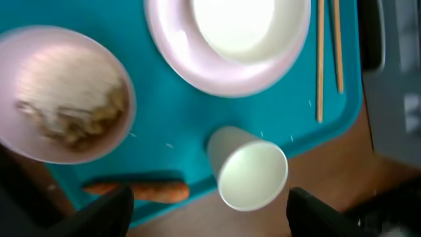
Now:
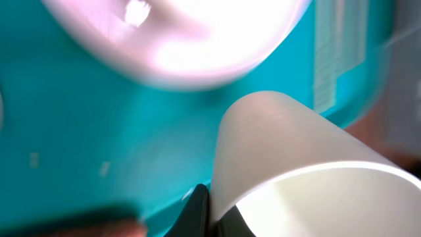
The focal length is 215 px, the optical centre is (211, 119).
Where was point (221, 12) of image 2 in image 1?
[250, 46]
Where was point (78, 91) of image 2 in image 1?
[162, 91]
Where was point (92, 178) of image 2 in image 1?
[162, 146]
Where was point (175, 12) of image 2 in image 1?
[221, 47]
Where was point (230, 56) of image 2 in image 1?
[254, 74]
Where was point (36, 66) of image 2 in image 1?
[143, 76]
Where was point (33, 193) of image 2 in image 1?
[129, 150]
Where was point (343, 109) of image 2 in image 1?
[343, 117]
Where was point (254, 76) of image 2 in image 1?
[271, 88]
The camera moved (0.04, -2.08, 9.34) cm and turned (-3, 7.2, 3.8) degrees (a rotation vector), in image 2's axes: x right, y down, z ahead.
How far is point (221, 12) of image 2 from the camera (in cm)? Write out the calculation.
In image 1: (250, 46)
Lens distortion: small
With the camera's turn undone = (250, 46) rotated by (3, -7.2, -3.8) degrees = (218, 33)
Shift in y = 33 - 12 = 21 px
Pixels from centre = 33 - 119 = -86 px
Depth = (focal length * move down - pixels from centre * move ahead) / shift = (215 * (-2.08) - (-86) * 9.34) / 21 = (-447.2 - (-803.24)) / 21 = 356.04 / 21 = 17.0 cm
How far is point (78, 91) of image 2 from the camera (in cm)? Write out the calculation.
In image 1: (162, 91)
Lens distortion: small
With the camera's turn undone = (162, 91) rotated by (3, -7.2, -3.8) degrees = (130, 83)
Shift in x = 130 - 78 = 52 px
Pixels from centre = 130 - 211 = -81 px
Depth = (focal length * move right - pixels from centre * move ahead) / shift = (215 * 0.04 - (-81) * 9.34) / 52 = (8.6 - (-756.54)) / 52 = 765.14 / 52 = 14.7 cm
